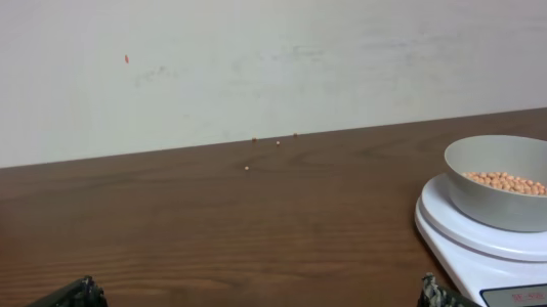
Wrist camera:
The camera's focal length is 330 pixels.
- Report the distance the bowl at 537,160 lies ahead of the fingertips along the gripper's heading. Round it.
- 24 cm
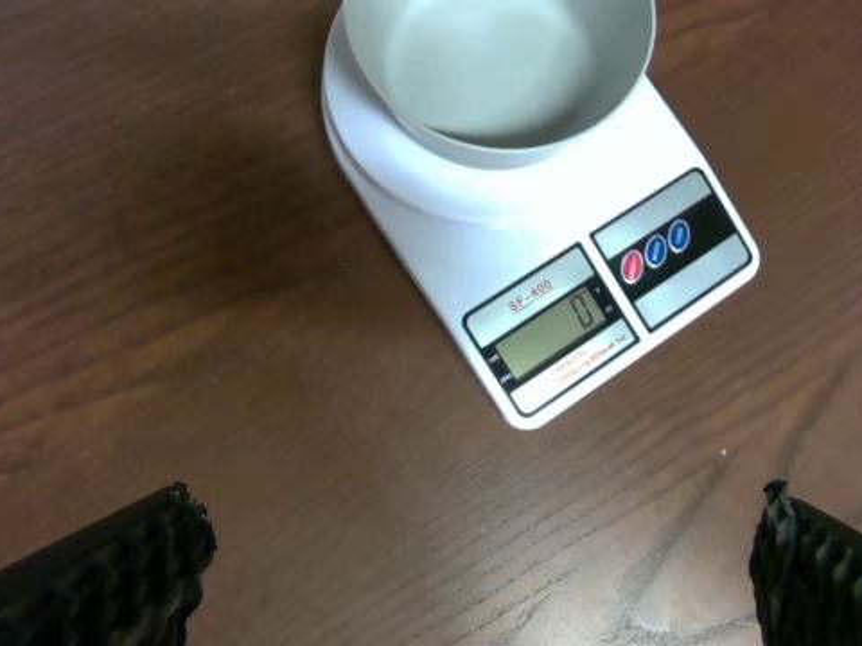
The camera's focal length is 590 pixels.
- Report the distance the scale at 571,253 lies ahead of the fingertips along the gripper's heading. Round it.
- 19 cm
